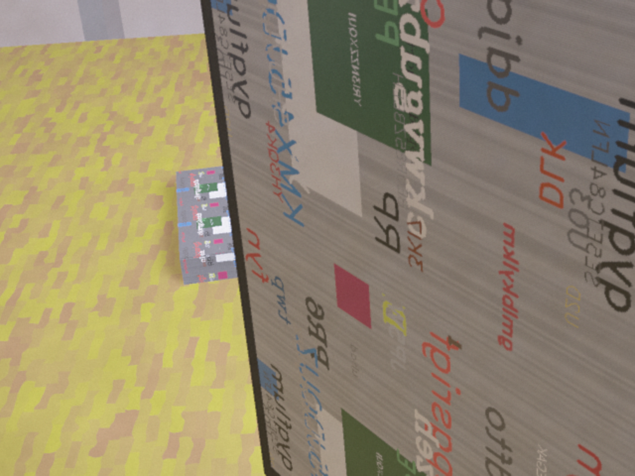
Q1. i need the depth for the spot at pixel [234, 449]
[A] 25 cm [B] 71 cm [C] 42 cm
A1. B

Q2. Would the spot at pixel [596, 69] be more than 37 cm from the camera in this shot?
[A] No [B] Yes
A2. A

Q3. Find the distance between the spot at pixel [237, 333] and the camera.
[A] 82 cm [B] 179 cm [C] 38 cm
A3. A

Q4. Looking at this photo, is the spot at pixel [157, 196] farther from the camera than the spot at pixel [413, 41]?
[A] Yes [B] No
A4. A

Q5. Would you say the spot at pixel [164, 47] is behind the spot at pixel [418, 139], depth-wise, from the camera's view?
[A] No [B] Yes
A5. B

